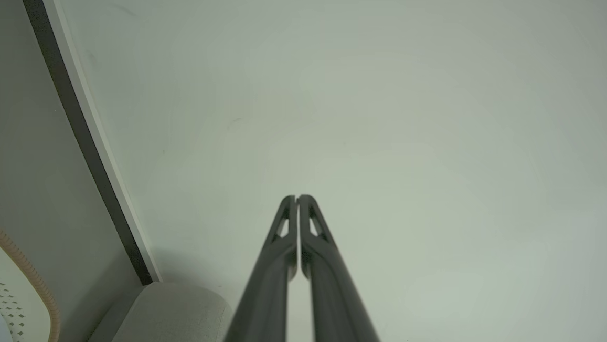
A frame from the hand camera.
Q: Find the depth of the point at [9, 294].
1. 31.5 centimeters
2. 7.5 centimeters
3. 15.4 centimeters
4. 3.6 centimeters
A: 1
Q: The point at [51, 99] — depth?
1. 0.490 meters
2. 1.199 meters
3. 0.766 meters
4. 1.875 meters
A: 1
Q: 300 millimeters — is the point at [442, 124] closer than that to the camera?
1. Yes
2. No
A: 2
